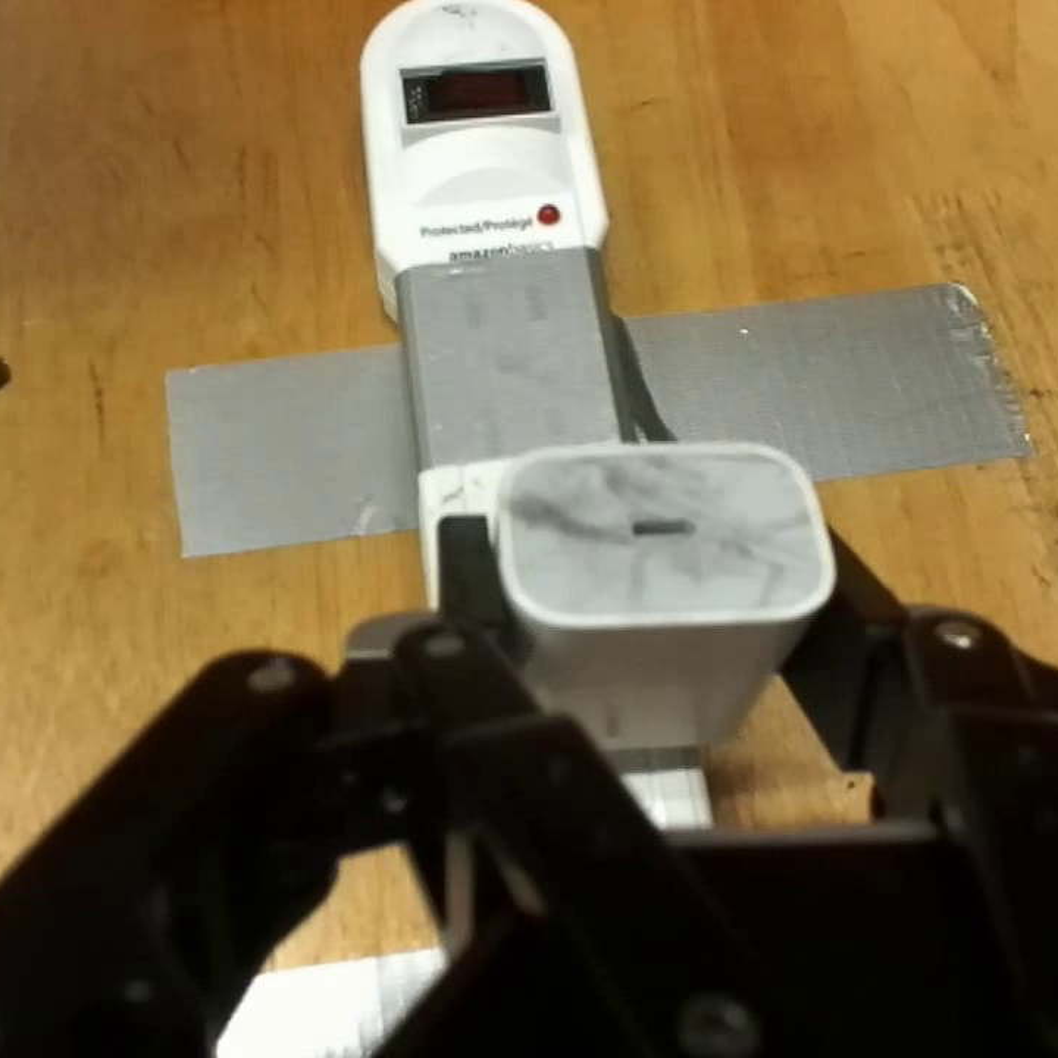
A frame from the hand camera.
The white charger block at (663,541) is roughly 4.1 centimeters across.
